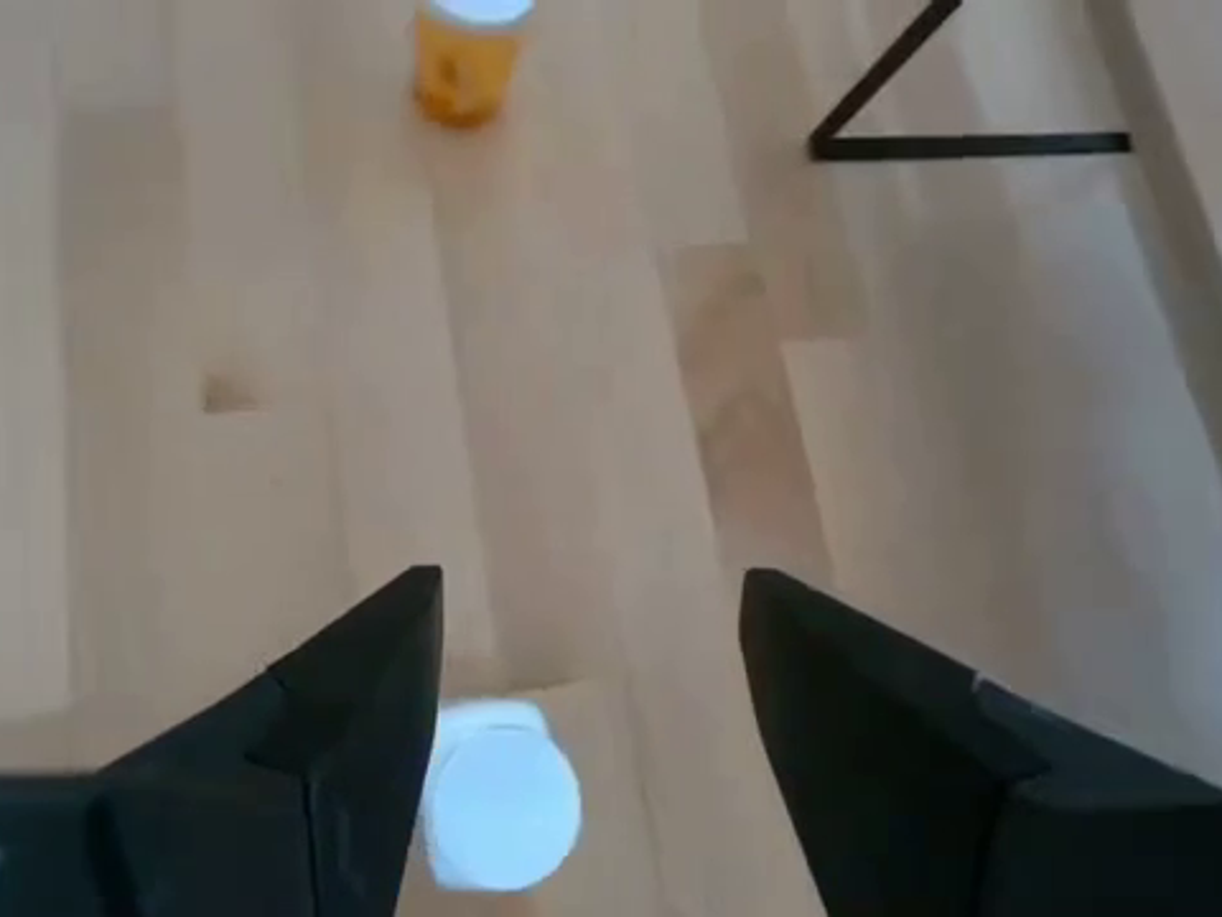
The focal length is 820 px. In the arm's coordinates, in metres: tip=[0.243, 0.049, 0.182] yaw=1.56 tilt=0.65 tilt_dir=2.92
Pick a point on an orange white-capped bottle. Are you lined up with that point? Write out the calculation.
Orange white-capped bottle: pixel (451, 39)
Where the gripper would land if it went straight down: (464, 651)
Error right in the image ≈ -0.013 m
Error up in the image ≈ 0.218 m
Image right, in the arm's axes = (cos(yaw), sin(yaw)) = (cos(1.56), sin(1.56)) = (0.011, 1.000)
Image up, in the arm's axes = (-sin(yaw), cos(yaw)) = (-1.000, 0.011)
Move = error right × image right + error up × image up = -0.013 × (0.011, 1.000) + 0.218 × (-1.000, 0.011) = (-0.218, -0.011) m
New position = tip + move = (0.243, 0.049) + (-0.218, -0.011) = (0.025, 0.038) m
Length of the move = √((-0.218)² + (-0.011)²) = 0.218 m
Lined up (within 0.02 m)? 0.218 ≥ 0.02, so no
